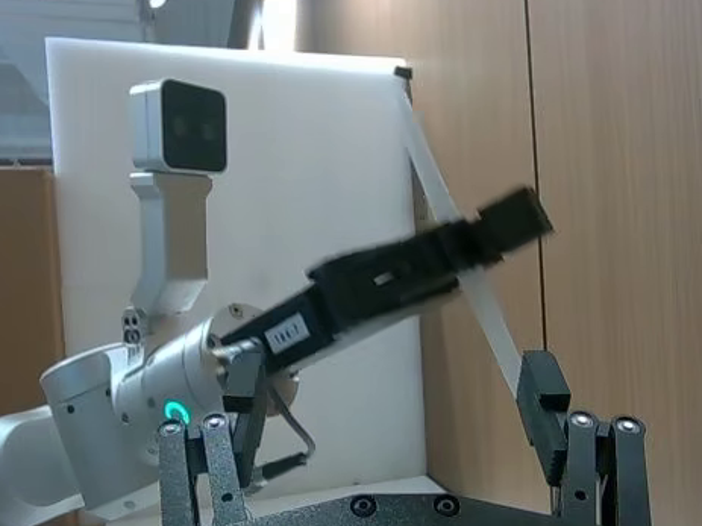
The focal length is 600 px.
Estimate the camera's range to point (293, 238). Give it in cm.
It's about 88.6 cm away.

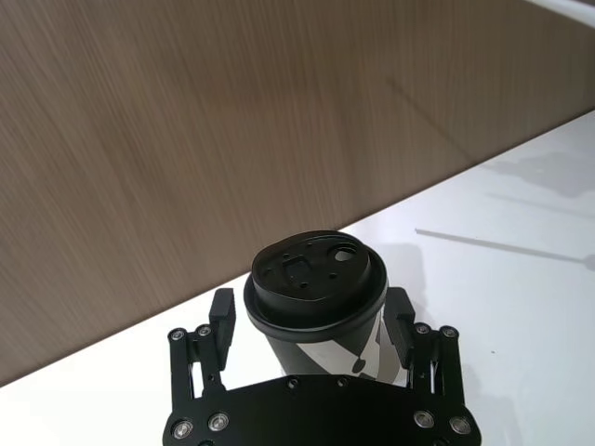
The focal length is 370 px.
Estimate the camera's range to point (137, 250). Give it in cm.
It's about 35.4 cm away.

